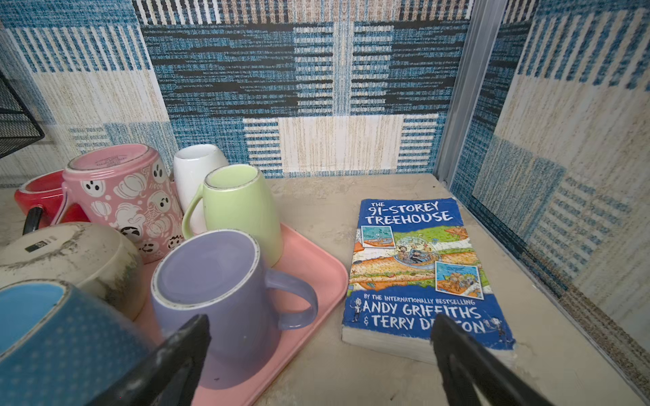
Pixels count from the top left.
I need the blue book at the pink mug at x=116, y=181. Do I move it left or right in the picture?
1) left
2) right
1) left
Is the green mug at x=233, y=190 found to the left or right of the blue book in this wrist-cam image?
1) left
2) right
1) left
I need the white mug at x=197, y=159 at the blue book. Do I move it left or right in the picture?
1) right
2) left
1) right
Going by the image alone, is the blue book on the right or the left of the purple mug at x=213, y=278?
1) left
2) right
2) right
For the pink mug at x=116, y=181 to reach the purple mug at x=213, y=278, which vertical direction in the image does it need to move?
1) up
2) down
2) down
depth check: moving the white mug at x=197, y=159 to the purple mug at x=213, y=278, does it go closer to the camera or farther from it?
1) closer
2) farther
1) closer
